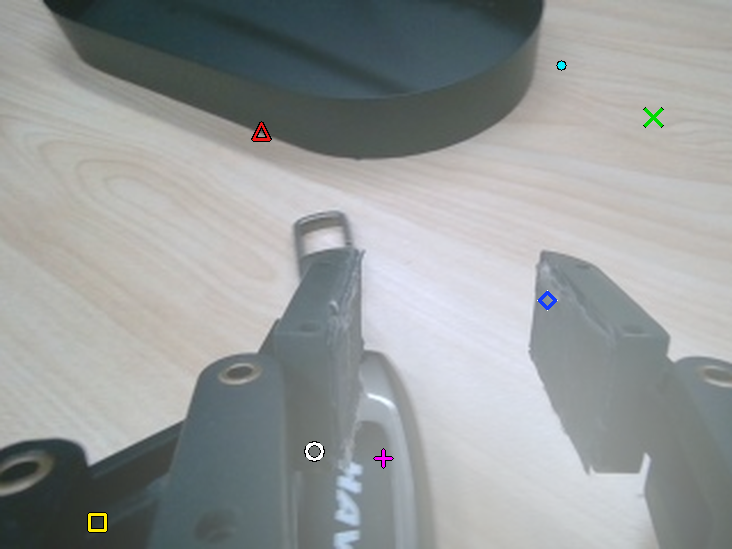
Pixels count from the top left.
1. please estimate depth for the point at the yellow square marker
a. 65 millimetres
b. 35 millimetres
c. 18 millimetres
a.
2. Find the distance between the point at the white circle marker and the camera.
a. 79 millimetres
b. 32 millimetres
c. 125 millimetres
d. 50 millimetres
a.
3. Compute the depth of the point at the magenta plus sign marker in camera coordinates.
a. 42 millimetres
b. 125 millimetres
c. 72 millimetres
b.
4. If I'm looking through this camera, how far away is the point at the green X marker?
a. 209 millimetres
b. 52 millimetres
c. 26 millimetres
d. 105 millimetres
a.
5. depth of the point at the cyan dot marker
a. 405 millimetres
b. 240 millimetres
b.
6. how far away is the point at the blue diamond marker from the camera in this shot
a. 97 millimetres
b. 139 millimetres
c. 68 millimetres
a.
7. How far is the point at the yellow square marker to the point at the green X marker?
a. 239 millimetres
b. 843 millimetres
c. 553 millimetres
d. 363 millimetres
a.
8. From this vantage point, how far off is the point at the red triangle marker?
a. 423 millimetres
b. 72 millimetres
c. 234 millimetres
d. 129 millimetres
c.
